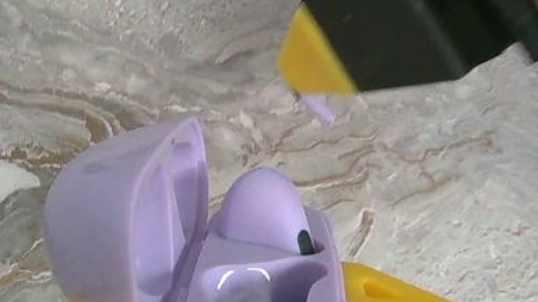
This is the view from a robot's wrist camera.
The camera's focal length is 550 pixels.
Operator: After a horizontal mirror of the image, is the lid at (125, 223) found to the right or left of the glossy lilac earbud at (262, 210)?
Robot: Right.
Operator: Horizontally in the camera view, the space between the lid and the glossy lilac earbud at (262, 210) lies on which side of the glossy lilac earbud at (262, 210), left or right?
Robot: Left.
